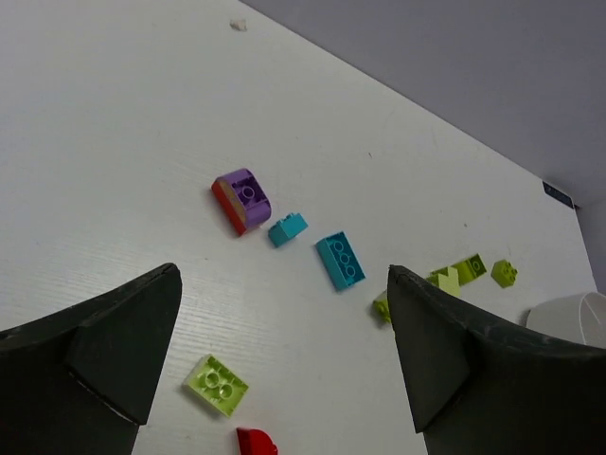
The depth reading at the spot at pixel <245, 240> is 41.0 cm.
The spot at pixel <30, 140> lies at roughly 34.0 cm from the camera.
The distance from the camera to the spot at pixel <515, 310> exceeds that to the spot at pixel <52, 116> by 24.1 cm.
